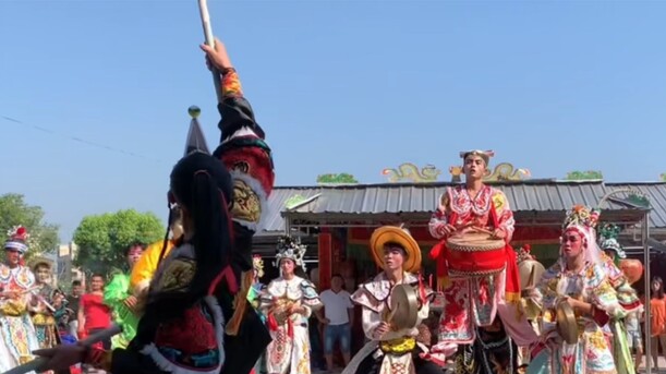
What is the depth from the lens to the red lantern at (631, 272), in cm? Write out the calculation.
Opposite edges: (631, 258), (631, 284)
True size across the view ≈ 25.6 cm
Size in the image = 284 − 258 = 26 px
Focal length ≈ 880 px
Distance = focal length × true size ÷ size in the image = 880 × 25.6 ÷ 26 = 866.5 cm
